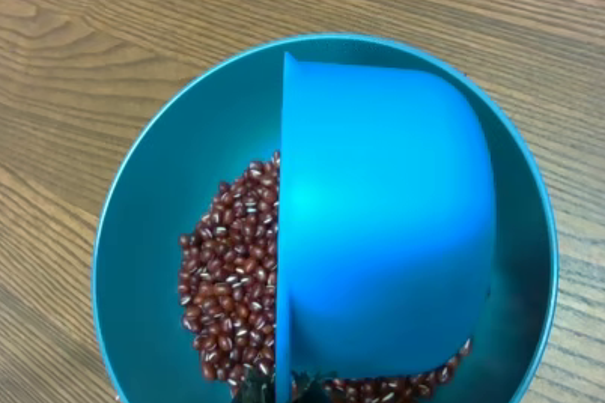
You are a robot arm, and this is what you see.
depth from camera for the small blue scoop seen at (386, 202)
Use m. 0.089 m
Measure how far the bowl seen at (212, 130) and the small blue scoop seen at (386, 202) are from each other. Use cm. 14.4 cm
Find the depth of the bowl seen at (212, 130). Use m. 0.218 m
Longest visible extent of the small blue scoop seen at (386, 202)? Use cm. 6.7 cm
